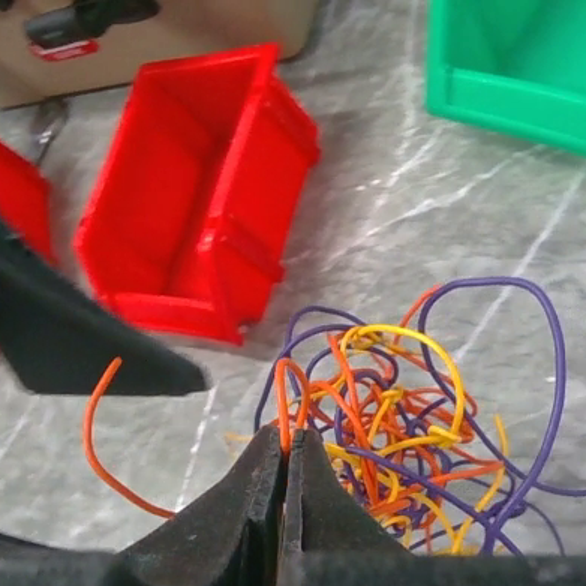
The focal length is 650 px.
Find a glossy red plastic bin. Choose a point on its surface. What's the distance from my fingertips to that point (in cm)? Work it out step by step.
Where the fingertips would meet: pixel (287, 438), depth ≈ 14.9 cm
Glossy red plastic bin: pixel (180, 240), depth ≈ 49.1 cm
Ahead = object depth − fingertip depth = 49.1 − 14.9 = 34.2 cm
Right of the fingertips ≈ -9.4 cm
Down from the fingertips ≈ -10.6 cm
Total distance = √(ahead² + right² + down²) = √(34.2² + (-9.4)² + (-10.6)²) = 37.0 cm
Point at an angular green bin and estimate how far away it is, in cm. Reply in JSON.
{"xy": [550, 45], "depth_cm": 38.8}
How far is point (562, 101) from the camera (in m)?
0.324
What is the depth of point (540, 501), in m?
0.314
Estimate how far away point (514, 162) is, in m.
0.378
